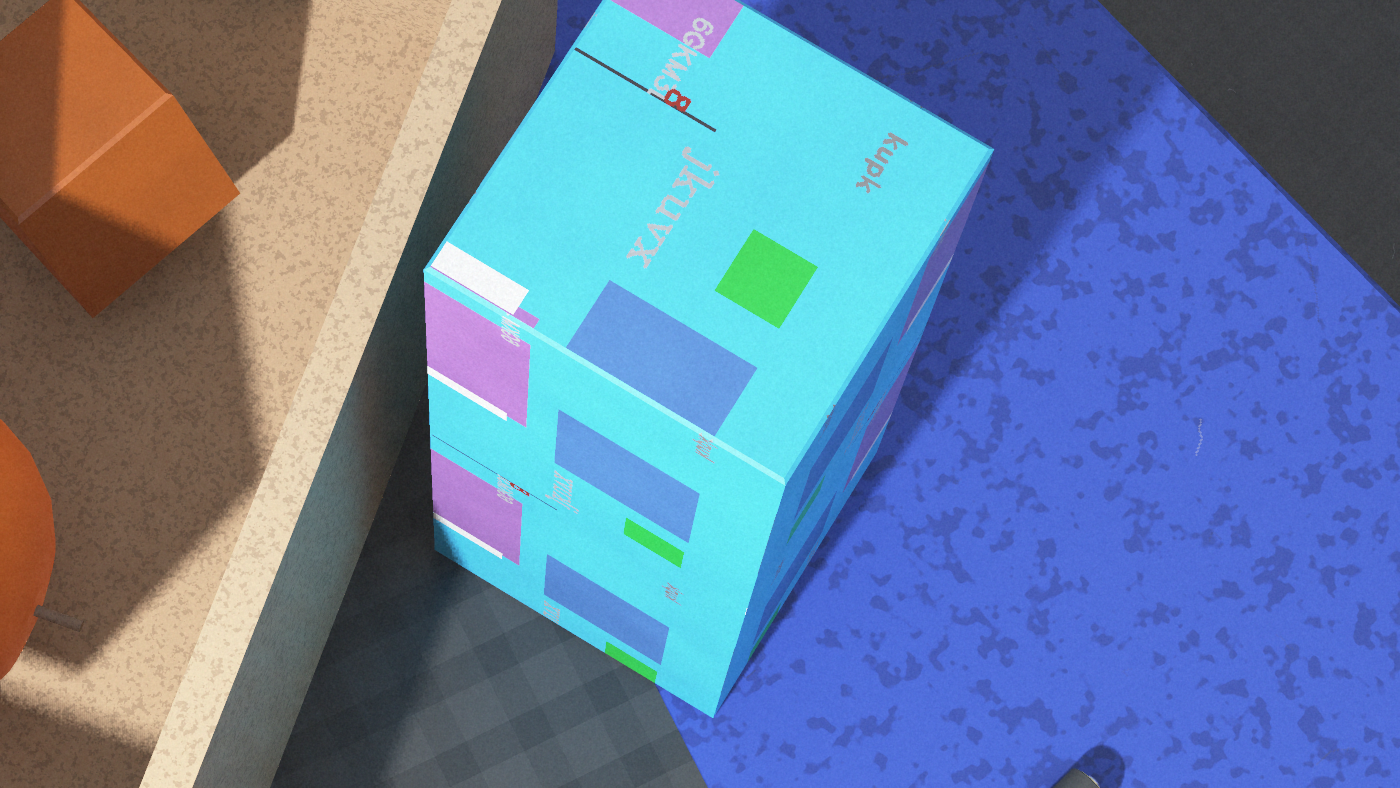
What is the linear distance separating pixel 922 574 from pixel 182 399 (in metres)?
0.170

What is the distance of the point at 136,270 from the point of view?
0.830 metres

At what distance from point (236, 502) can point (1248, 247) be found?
23.8 centimetres

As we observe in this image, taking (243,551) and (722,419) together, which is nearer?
(722,419)

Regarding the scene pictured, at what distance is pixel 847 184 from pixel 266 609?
5.78 inches

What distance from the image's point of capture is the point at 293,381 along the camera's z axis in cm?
84.7

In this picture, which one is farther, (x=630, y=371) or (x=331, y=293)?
(x=331, y=293)

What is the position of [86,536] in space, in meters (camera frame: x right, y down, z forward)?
(-0.135, 0.031, 0.835)

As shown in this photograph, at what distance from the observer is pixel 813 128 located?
0.659 metres

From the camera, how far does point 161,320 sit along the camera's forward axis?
850mm

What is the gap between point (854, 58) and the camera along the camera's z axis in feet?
2.888

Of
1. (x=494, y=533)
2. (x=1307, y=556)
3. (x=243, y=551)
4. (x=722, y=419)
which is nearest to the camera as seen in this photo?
(x=722, y=419)

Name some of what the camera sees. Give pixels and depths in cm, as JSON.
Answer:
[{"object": "box", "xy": [682, 328], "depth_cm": 64.7}]

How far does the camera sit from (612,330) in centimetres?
64.7

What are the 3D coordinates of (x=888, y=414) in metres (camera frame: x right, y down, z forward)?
(0.040, 0.004, 0.813)

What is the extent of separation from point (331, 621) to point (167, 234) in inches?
3.62

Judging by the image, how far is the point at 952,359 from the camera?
86.1cm

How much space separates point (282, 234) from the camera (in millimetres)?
857
